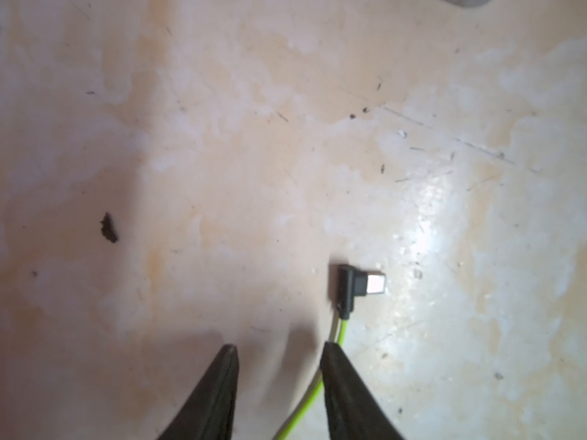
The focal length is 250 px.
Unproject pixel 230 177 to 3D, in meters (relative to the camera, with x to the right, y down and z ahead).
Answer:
(-0.026, -0.016, 0.098)

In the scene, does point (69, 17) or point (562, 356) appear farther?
point (562, 356)

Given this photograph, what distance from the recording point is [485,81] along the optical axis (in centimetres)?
10.1

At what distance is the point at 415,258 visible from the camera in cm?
10.6

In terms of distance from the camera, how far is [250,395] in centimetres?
10.7

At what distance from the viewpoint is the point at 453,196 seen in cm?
10.4

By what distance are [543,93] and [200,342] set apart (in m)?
0.168

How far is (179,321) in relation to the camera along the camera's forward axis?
102mm

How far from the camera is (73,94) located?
0.092m

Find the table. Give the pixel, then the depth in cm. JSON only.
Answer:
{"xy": [190, 133], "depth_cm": 9.6}

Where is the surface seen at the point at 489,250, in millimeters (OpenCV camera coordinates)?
(81, 12, 107)

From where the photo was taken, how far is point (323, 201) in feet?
0.333

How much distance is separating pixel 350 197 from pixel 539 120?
0.080m

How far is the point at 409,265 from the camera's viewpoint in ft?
0.348

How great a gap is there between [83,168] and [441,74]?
146 mm

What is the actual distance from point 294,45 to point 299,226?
0.066 meters

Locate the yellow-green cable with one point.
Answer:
(303,409)
